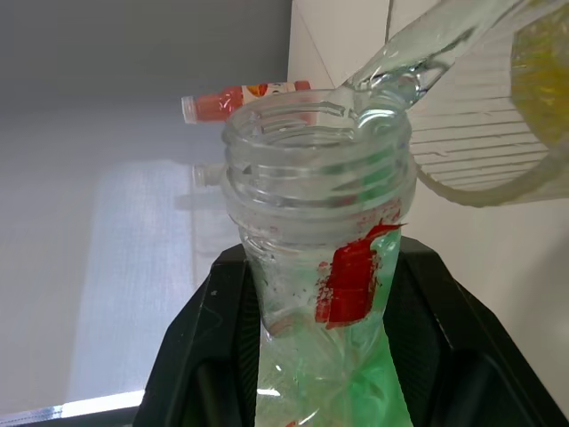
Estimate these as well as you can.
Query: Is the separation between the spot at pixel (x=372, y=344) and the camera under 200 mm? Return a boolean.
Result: True
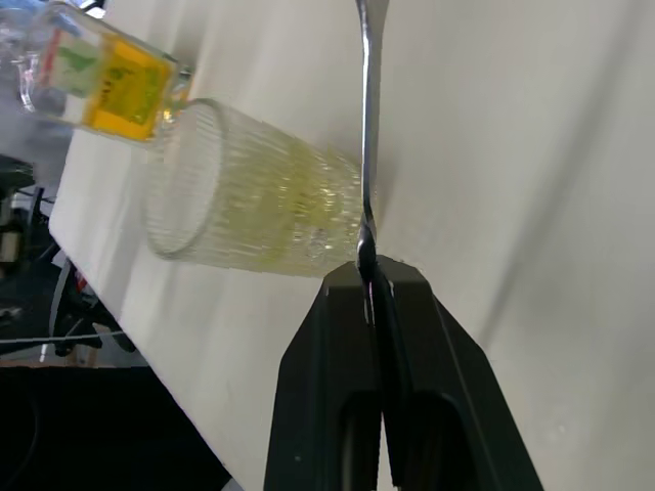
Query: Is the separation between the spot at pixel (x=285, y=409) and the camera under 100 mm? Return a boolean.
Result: True
